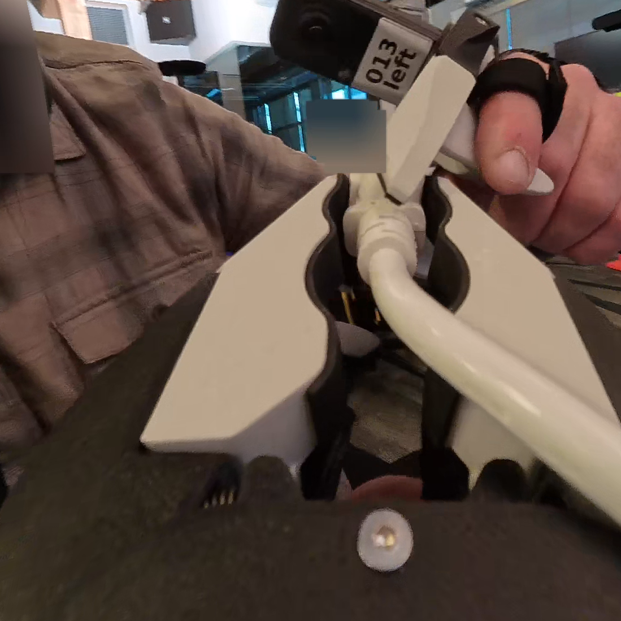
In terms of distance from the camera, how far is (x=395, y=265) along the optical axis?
0.093 meters

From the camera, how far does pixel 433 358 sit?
0.072 m

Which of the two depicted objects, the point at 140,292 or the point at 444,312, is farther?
the point at 140,292

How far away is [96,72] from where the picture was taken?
1.178ft

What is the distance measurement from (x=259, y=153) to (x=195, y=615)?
408 mm

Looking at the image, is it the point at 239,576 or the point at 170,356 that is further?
the point at 170,356

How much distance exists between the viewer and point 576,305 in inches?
3.17

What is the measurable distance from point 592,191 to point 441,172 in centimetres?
6.4

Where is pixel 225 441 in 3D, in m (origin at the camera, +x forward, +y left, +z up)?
(0.070, 0.011, -0.017)

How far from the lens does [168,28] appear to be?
4520 mm

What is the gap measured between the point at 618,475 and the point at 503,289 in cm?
4.0

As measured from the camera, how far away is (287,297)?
3.54 inches

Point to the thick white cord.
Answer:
(574, 424)

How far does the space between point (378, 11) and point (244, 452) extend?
0.213 meters

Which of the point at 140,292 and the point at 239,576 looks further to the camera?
the point at 140,292

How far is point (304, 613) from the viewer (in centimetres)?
5.1

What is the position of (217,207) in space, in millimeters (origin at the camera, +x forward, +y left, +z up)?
(414, 80, 96)

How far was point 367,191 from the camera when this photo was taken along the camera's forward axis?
12.0 centimetres
